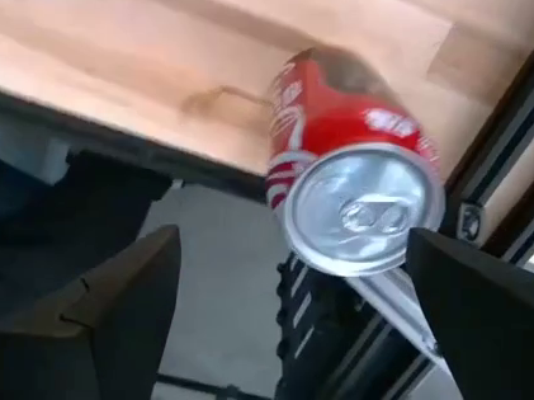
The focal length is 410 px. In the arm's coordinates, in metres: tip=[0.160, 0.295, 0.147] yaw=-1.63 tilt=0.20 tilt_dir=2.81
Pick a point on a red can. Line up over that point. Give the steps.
Red can: at (354, 189)
Where the gripper would land: (302, 174)
Error right in the picture ≈ 0.017 m
Error up in the picture ≈ -0.004 m
Picture right, in the arm's axes = (cos(yaw), sin(yaw)) = (cos(-1.63), sin(-1.63)) = (-0.059, -0.998)
Picture up, in the arm's axes = (-sin(yaw), cos(yaw)) = (0.998, -0.059)
Move = error right · picture right + error up · picture up = 0.017 · (-0.059, -0.998) + (-0.004) · (0.998, -0.059) = (-0.005, -0.017) m
Target = tip + move = (0.160, 0.295) + (-0.005, -0.017) = (0.155, 0.278) m
Distance to move = √((-0.005)² + (-0.017)²) = 0.018 m
Lined up to begin with (within 0.02 m)? 0.018 < 0.02, so yes
